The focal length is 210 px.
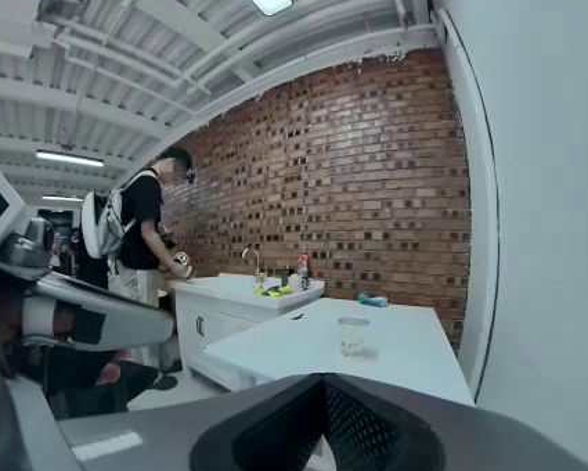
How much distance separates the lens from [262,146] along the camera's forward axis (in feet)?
5.581

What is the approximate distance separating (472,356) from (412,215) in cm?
77.2

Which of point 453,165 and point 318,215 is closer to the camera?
point 453,165

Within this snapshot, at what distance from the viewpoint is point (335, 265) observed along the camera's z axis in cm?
126.0

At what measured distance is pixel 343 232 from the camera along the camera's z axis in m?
1.255

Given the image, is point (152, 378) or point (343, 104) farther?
point (343, 104)

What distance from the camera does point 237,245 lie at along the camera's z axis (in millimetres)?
1738

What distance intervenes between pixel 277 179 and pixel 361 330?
1356 mm

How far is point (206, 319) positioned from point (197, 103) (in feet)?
8.742

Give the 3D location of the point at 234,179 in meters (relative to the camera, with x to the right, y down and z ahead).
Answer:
(-0.521, -0.495, 1.837)

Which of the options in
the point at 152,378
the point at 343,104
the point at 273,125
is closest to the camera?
the point at 152,378

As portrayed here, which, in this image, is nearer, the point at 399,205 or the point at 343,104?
the point at 399,205

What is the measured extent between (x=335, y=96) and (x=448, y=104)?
760mm

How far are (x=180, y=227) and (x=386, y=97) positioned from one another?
229.6 centimetres

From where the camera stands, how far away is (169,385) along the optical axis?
121.3 cm

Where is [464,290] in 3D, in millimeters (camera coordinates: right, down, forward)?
(883, 257, 848)

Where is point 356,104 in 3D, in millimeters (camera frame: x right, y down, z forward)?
(392, -898, 1296)

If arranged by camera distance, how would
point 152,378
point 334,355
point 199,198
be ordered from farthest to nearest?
point 199,198, point 152,378, point 334,355

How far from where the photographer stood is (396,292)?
1.043 metres

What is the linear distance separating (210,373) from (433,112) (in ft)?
7.030

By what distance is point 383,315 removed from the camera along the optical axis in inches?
29.67

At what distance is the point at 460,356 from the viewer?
77.0 cm

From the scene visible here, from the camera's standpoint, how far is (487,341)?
0.472 meters
